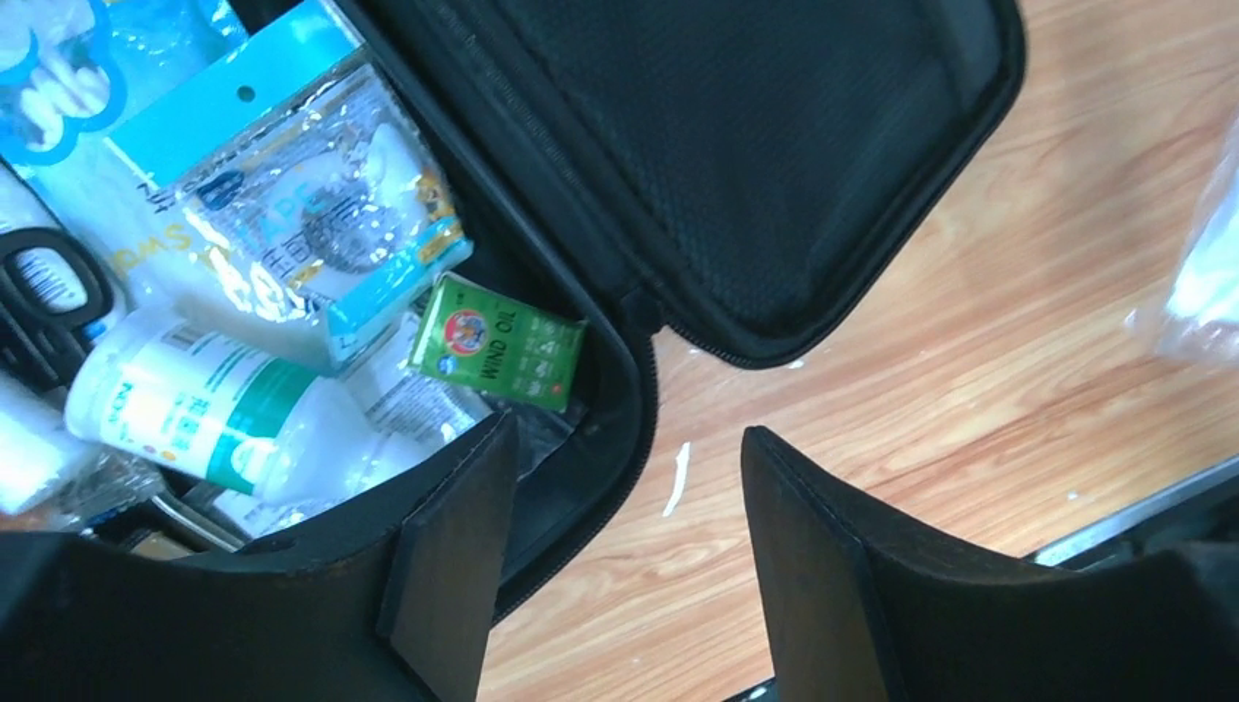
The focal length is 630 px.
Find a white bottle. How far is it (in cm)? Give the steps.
Location: (183, 395)
Edges: (227, 486), (272, 356)
Size in the image = sqrt((272 - 227)**2 + (486 - 356)**2) = 138 px
Actual size ~ 4.2 cm
Depth = focal length * actual size / size in the image = 630 * 4.2 / 138 = 19.2 cm
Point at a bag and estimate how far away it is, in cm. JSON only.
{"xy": [703, 154], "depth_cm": 18.0}
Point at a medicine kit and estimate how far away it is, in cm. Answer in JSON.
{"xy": [371, 212], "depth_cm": 21.0}
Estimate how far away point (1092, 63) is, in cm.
28.1
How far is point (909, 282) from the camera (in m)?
0.28
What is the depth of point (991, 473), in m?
0.30
